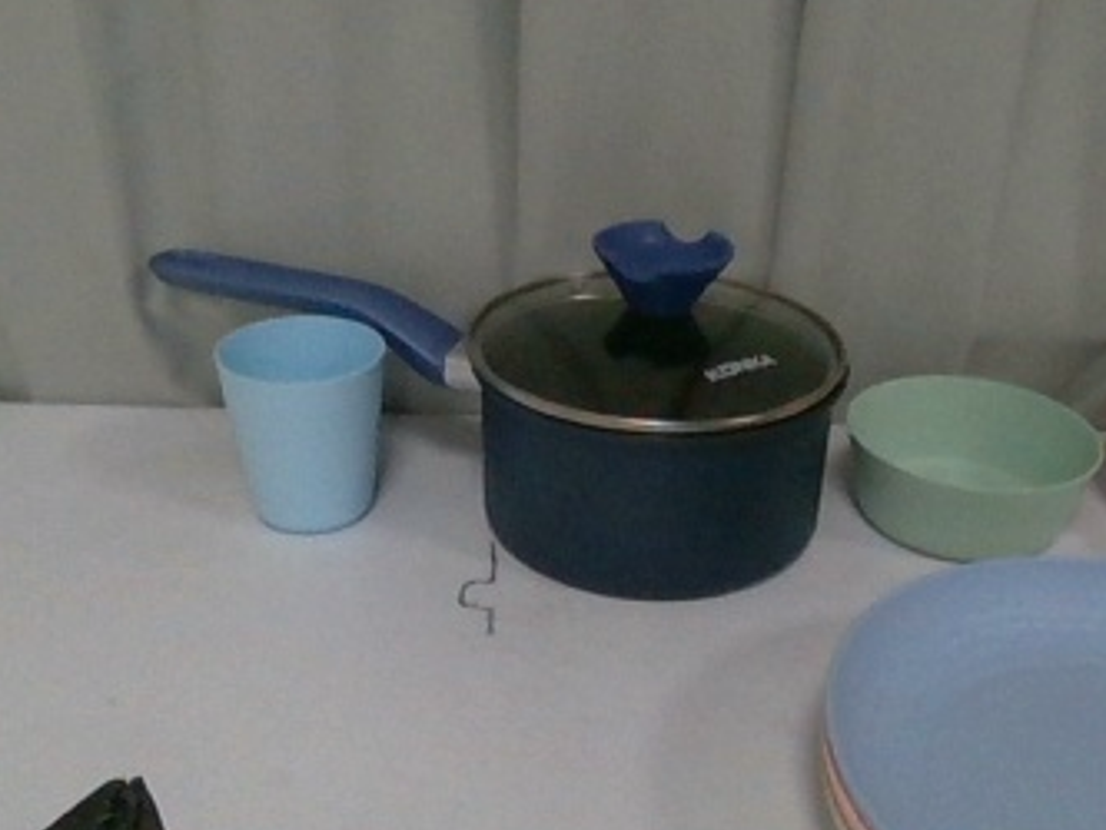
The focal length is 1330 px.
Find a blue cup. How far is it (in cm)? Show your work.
Pixel: (300, 376)
Edge pixels: (300, 317), (300, 532)
Size in pixels = 532 − 317 = 215 px
Actual size ≈ 10.4 cm
Depth = focal length × actual size ÷ size in pixels = 1330 × 10.4 ÷ 215 = 64.3 cm
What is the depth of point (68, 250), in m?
0.66
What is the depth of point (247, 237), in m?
0.65
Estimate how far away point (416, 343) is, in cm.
62.8
